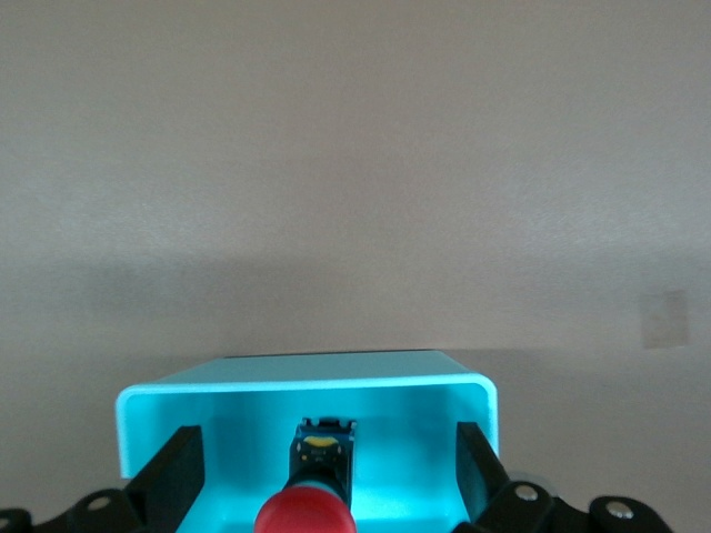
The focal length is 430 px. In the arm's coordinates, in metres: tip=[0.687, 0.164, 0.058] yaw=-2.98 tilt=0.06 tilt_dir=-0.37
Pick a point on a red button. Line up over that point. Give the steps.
Red button: pixel (308, 516)
Spot straight below the gripper: (346, 379)
Offset right in the image: about -0.008 m
Offset up in the image: about -0.025 m
Image right, in the arm's axes = (cos(yaw), sin(yaw)) = (cos(-2.98), sin(-2.98)) = (-0.987, -0.161)
Image up, in the arm's axes = (-sin(yaw), cos(yaw)) = (0.161, -0.987)
Move = offset right * image right + offset up * image up = -0.008 * (-0.987, -0.161) + (-0.025) * (0.161, -0.987) = (0.004, 0.026) m
Target = tip + move = (0.687, 0.164) + (0.004, 0.026) = (0.691, 0.190) m
Length of the move = sqrt(0.004^2 + 0.026^2) = 0.026 m
Lined up before the move (within 0.02 m)? 0.026 >= 0.02, so no
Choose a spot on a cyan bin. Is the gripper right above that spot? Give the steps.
Cyan bin: pixel (306, 383)
Spot straight below the gripper: (346, 379)
Offset right in the image: about -0.010 m
Offset up in the image: about 0.020 m
Image right, in the arm's axes = (cos(yaw), sin(yaw)) = (cos(-2.98), sin(-2.98)) = (-0.987, -0.161)
Image up, in the arm's axes = (-sin(yaw), cos(yaw)) = (0.161, -0.987)
Move = offset right * image right + offset up * image up = -0.010 * (-0.987, -0.161) + 0.020 * (0.161, -0.987) = (0.013, -0.018) m
Target = tip + move = (0.687, 0.164) + (0.013, -0.018) = (0.700, 0.146) m
Length of the move = sqrt(0.013^2 + (-0.018)^2) = 0.022 m
Lined up (within 0.02 m)? 0.022 >= 0.02, so no
